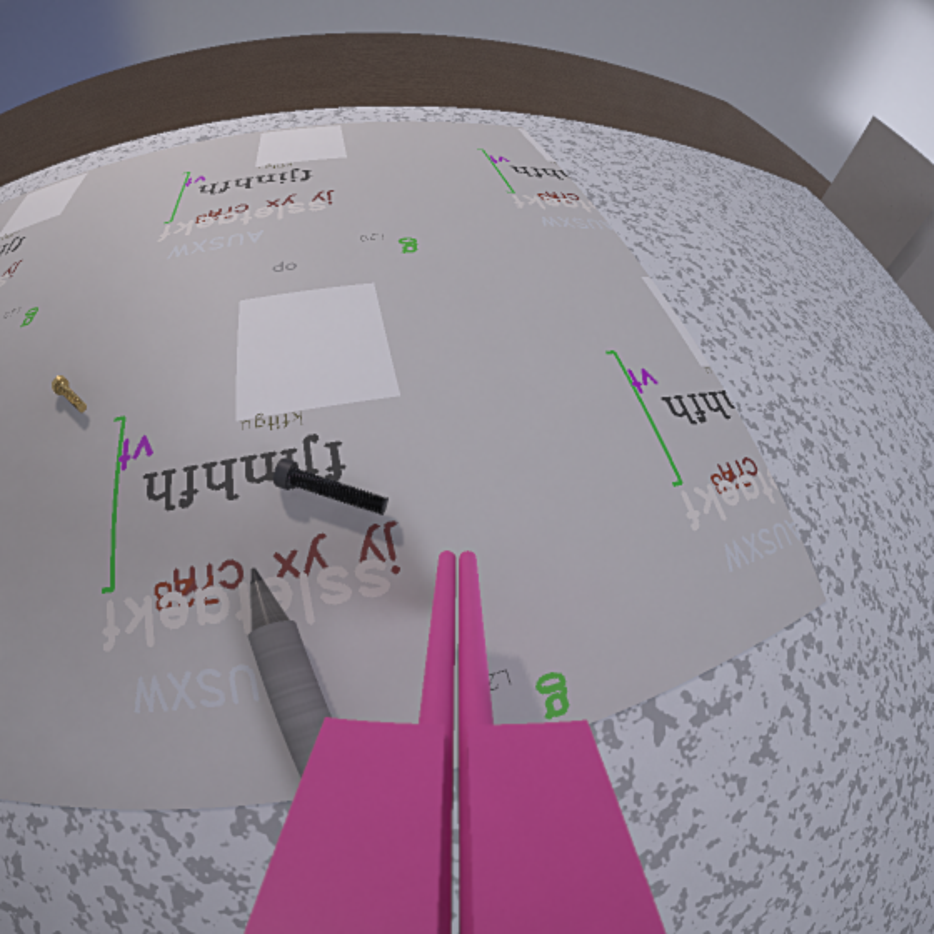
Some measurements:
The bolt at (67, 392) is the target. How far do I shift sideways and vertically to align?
left: 151 mm; up: 58 mm

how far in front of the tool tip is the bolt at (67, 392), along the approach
25 mm

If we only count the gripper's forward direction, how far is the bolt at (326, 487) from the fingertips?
17 mm

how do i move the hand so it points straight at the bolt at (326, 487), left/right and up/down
left: 39 mm; up: 24 mm

